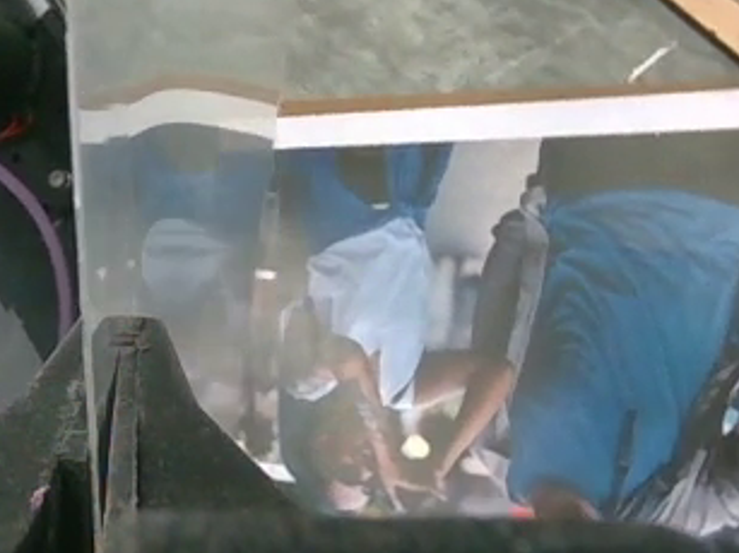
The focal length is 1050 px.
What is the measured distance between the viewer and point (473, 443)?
0.474m

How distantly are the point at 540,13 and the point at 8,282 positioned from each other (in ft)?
1.058

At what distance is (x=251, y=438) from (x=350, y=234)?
0.110 m

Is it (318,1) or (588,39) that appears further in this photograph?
(318,1)

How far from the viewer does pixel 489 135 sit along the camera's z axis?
19.13 inches

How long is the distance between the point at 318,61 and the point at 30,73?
17.4cm

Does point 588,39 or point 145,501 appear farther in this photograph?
point 588,39

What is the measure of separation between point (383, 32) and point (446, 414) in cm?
18.5

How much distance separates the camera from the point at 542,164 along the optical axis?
1.561 feet

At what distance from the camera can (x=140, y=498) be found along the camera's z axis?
0.266 ft

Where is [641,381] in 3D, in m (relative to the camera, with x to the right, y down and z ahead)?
(0.105, 0.041, 0.453)

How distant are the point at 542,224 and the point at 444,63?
0.300 feet

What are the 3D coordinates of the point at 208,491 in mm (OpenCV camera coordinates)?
(-13, 17, 84)

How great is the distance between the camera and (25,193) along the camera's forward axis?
1.841 feet

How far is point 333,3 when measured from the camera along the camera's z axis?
526 millimetres

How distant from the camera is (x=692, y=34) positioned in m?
0.464

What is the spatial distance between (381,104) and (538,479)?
18.4 cm

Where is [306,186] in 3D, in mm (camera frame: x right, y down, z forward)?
(-32, -45, 517)

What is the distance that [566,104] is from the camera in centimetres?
47.5

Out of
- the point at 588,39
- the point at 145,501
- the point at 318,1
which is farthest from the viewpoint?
the point at 318,1

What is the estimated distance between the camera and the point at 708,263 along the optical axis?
0.447 m

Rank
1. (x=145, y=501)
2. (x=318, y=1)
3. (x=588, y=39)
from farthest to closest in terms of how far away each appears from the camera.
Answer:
(x=318, y=1)
(x=588, y=39)
(x=145, y=501)
